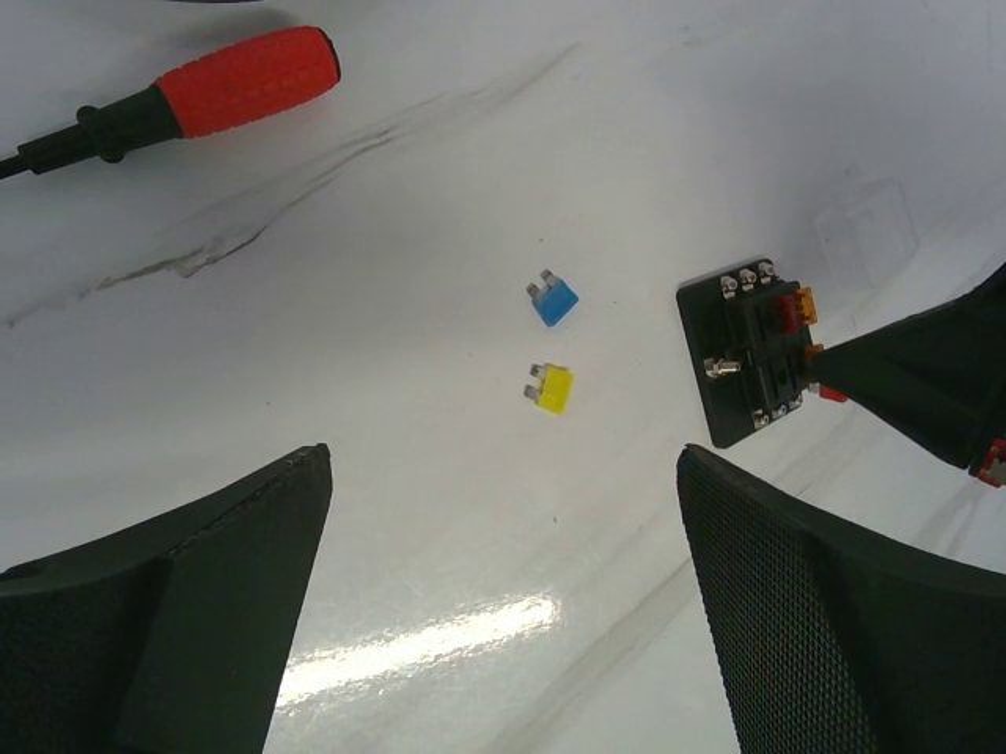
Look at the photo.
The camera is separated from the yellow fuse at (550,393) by 267mm.
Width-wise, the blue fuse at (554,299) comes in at 17mm.
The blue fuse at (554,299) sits 268mm from the camera.
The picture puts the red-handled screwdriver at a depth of 193mm.
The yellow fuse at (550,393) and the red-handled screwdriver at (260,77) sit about 159mm from each other.
